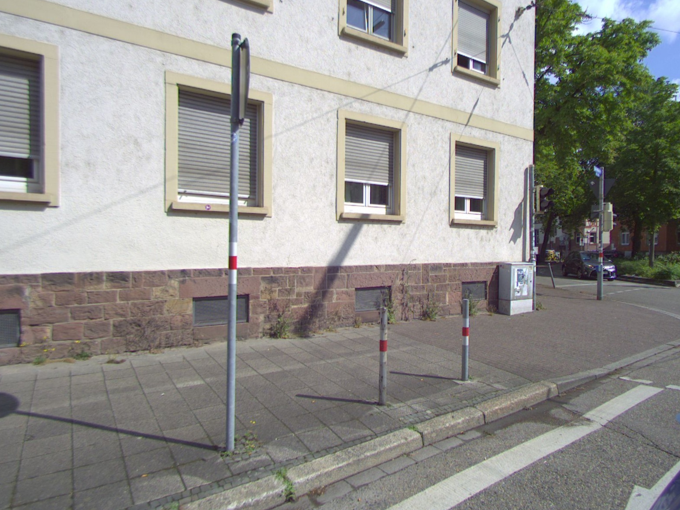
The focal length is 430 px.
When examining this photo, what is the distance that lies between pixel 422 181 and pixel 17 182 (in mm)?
6203

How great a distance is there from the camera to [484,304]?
359 inches

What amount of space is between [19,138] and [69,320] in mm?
2116

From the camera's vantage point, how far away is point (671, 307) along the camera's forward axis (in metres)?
11.7

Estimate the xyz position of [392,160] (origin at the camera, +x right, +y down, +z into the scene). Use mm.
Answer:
(986, -1706, 7990)

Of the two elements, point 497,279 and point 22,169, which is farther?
point 497,279

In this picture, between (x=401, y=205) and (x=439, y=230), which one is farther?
(x=439, y=230)

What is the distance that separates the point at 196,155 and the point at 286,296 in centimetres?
239

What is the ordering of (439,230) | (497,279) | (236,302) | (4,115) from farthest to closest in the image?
(497,279) → (439,230) → (236,302) → (4,115)

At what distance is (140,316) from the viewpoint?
18.4 ft

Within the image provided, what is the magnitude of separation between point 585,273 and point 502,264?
613 inches

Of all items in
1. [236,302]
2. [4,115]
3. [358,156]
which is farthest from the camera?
[358,156]

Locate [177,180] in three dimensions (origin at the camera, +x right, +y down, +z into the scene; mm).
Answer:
(-2206, -979, 5902)

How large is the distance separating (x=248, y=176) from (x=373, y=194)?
8.57 ft

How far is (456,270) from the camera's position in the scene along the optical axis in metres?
8.69

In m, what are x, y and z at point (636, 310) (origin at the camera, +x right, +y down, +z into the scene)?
(7.67, 1.38, 10.82)

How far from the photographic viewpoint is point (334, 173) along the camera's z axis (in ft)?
23.6

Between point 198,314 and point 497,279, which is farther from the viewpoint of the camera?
point 497,279

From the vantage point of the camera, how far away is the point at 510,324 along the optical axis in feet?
26.3

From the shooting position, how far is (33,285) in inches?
199

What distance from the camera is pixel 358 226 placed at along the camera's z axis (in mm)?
7455

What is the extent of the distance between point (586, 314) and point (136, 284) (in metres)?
8.80

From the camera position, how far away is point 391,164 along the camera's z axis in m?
8.01
